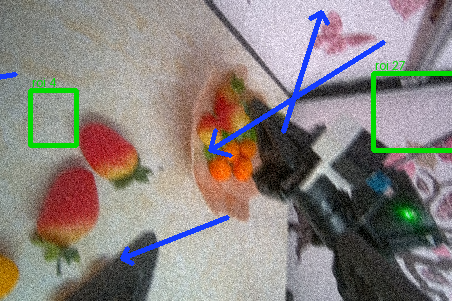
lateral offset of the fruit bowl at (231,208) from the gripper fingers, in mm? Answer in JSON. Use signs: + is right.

{"right_mm": -24}

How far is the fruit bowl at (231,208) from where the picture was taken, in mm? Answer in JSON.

{"answer_mm": 331}

